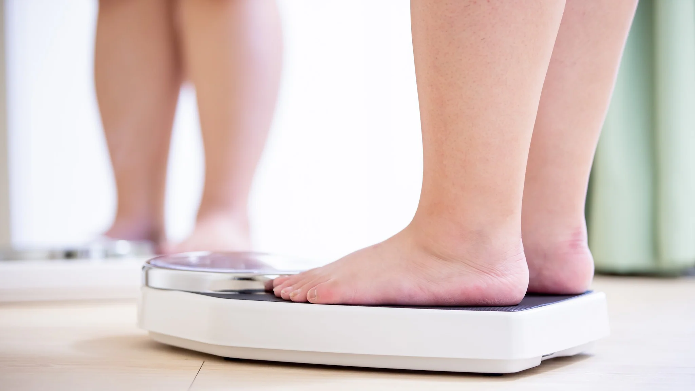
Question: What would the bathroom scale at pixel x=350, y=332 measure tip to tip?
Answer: 430 mm

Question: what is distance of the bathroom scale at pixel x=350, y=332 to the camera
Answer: 812 mm

